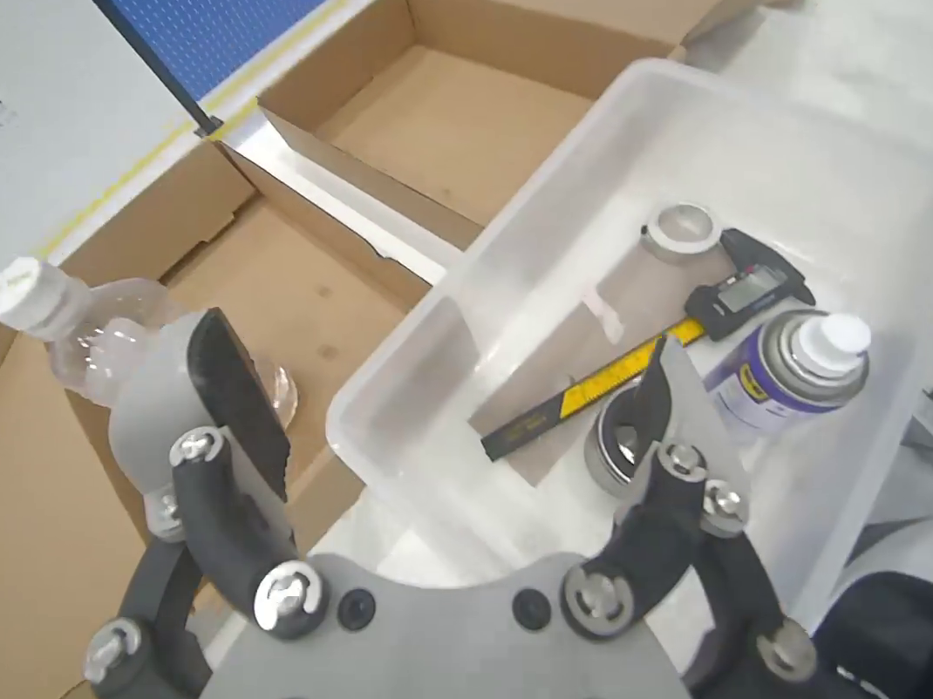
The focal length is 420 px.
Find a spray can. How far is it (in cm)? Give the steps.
Position in the image: (803, 364)
Opposite edges: (771, 319), (811, 417)
Apparent size = √((811 - 771)² + (417 - 319)²) = 106 px
Actual size ≈ 4.3 cm
Depth = focal length · actual size / apparent size = 420 · 4.3 / 106 = 17.0 cm
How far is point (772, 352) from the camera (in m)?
0.17
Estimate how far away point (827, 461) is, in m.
0.22
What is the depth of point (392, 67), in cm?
48.6
